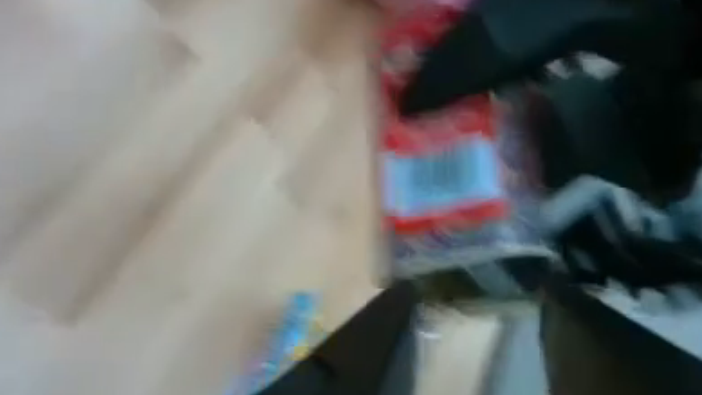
Prompt: Need to know if the surface at 183,229 is further from the camera than the surface at 27,224. Write 1 for yes and 0 for no.
Response: 1

Prompt: Tell me how far into the scene the surface at 233,296 sits, measured from the camera. Report lengths in centimetres. Just the number.
Response: 34.6

Prompt: Tell me the distance from the viewpoint to the surface at 392,168. Report lengths in centimetres. Just the number.
Response: 16.2

Prompt: Tell me the distance from the camera to the surface at 118,309. Report lengths in centimetres. Just the number.
Response: 30.0

Prompt: Estimate depth: the surface at 471,161. Report lengths in centimetres. Just the number.
Response: 15.2

Prompt: Distance of the surface at 76,233 from camera < 20 cm? Write 1 for yes and 0 for no.
Response: 0

